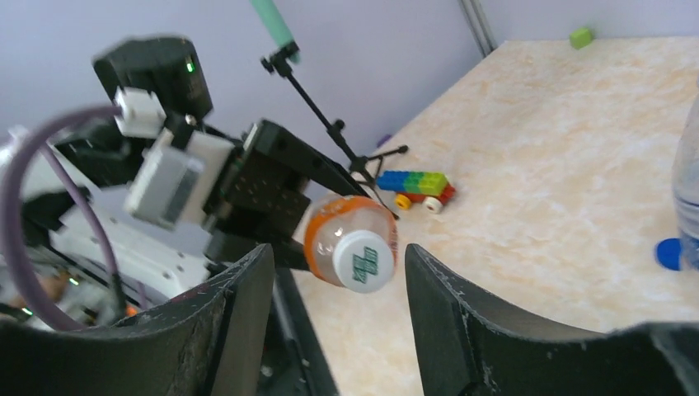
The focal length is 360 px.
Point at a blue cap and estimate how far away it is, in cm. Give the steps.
Position in the image: (668, 249)
Edges: (668, 238), (668, 268)
Apparent span = 268 − 238 = 30 px
Actual span ≈ 2.8 cm
Depth = focal length × actual span ÷ apparent span = 360 × 2.8 ÷ 30 = 33.6 cm
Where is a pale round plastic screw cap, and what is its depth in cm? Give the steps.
Position in the image: (363, 255)
Edges: (349, 233), (377, 289)
Apparent span = √((377 − 349)² + (289 − 233)²) = 63 px
Actual span ≈ 3.2 cm
Depth = focal length × actual span ÷ apparent span = 360 × 3.2 ÷ 63 = 18.3 cm
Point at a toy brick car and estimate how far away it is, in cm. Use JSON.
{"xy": [420, 187], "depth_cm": 55.9}
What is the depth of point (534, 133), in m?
0.564
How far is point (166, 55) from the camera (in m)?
0.244
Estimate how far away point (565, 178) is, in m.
0.469
